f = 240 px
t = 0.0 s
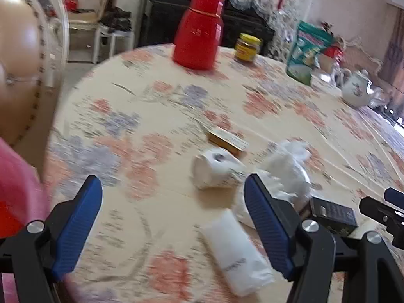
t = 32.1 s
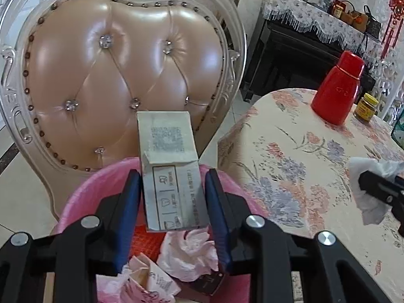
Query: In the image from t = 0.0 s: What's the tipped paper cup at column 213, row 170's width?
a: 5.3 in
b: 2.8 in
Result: b
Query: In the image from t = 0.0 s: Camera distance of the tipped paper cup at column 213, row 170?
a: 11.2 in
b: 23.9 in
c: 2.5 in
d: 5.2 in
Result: a
